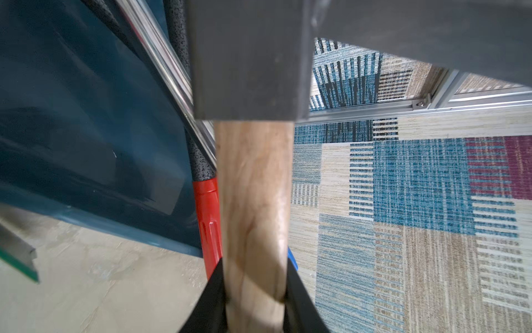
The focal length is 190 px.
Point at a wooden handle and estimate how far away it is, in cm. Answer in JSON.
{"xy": [253, 144], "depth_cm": 5.1}
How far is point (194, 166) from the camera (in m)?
0.165
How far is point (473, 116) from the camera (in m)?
0.458
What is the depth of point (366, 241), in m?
0.508
